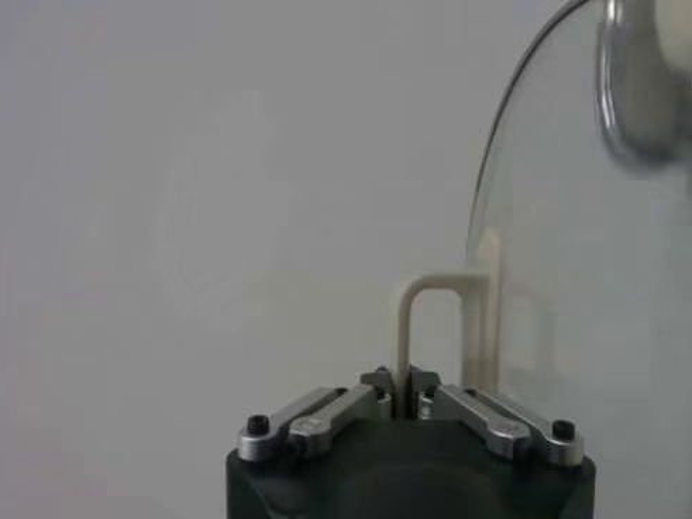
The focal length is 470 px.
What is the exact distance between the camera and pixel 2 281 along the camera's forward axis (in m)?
0.66

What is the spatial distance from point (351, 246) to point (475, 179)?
16.8 cm

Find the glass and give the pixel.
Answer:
(603,367)

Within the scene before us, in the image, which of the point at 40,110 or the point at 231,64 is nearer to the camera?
the point at 231,64

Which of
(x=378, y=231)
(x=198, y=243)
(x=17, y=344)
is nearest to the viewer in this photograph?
(x=378, y=231)

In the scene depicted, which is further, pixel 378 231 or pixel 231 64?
pixel 231 64

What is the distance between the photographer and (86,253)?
64.1cm

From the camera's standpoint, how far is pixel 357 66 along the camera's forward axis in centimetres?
57.5

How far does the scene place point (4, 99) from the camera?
67.3 centimetres

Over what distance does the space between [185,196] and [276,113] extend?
160 millimetres

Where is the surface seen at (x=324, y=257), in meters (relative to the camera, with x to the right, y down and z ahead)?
(-0.025, -0.003, 0.572)

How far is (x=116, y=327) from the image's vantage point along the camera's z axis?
62.8cm

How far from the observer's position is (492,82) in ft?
1.78

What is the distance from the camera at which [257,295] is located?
1.923 ft

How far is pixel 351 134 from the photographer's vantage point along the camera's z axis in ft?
1.88

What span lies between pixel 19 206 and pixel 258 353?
396 mm

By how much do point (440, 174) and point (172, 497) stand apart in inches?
20.47

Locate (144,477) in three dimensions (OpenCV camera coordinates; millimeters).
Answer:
(-254, 275, 602)
